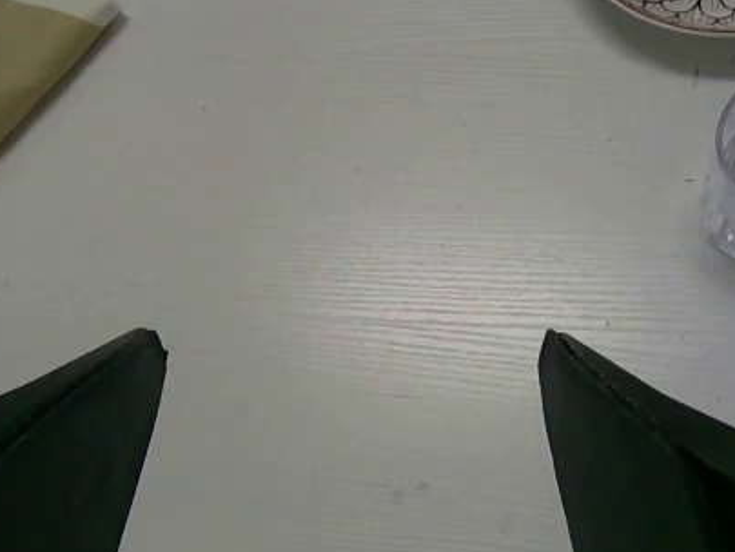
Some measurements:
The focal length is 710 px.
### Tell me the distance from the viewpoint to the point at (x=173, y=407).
45.2 centimetres

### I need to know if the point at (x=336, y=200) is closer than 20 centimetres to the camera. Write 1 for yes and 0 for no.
0

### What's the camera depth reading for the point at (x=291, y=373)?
43.9 centimetres

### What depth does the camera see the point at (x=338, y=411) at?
42.5 centimetres

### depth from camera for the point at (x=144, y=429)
14.2 centimetres

